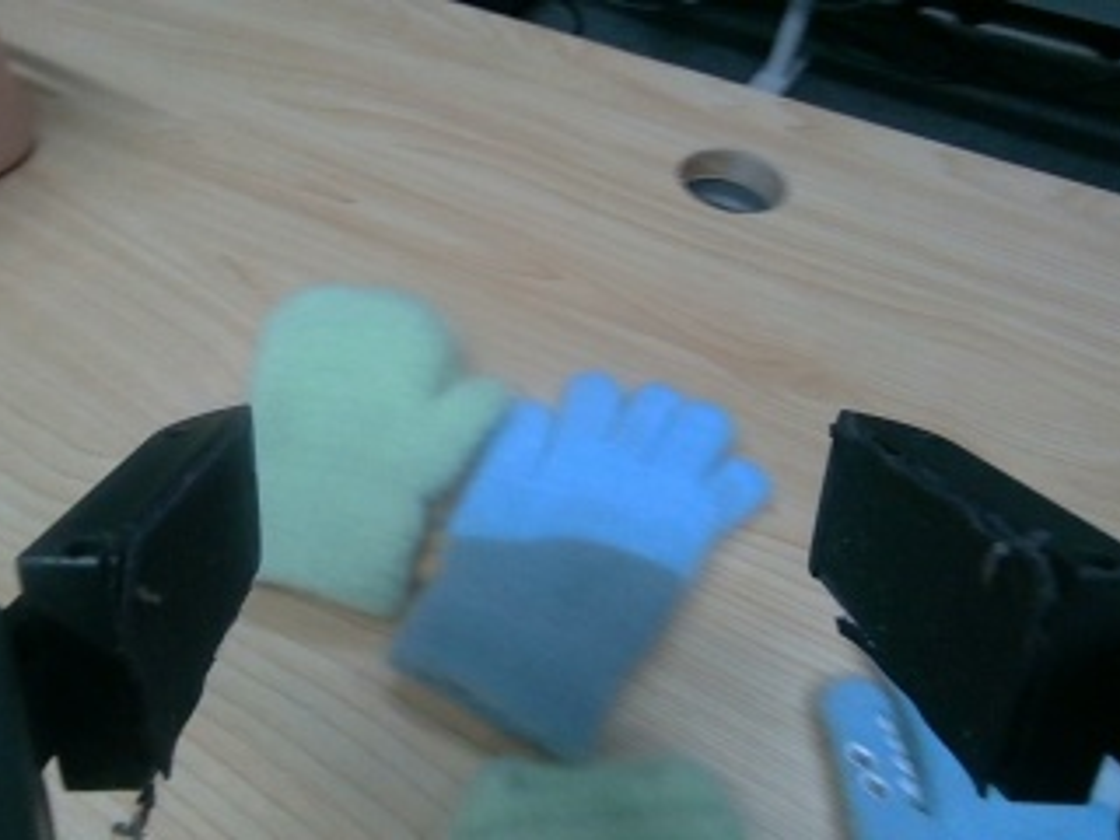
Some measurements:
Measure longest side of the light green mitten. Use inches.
4.0 in
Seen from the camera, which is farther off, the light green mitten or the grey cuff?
The light green mitten
